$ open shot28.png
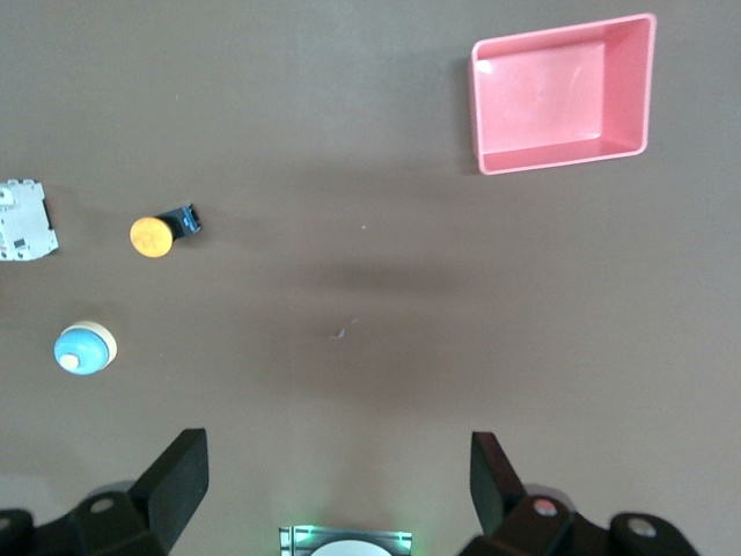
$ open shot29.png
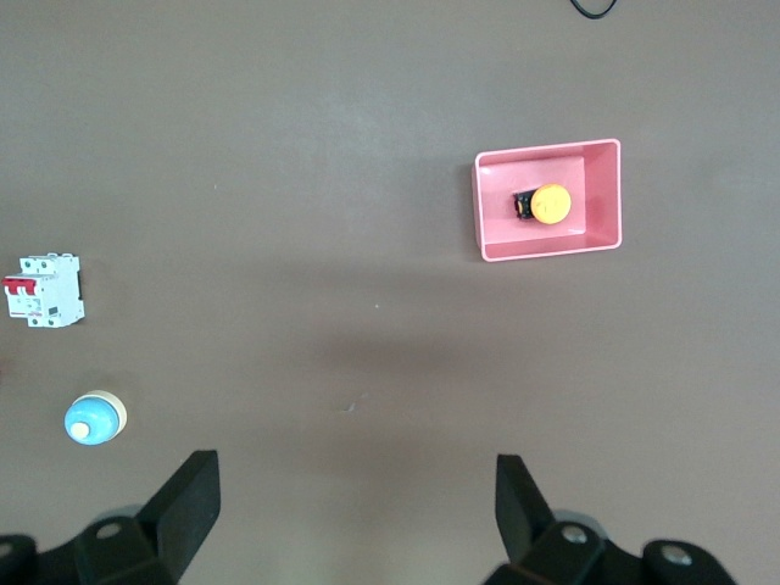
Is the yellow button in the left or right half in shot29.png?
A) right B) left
A)
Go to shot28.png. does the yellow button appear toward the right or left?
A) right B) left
B)
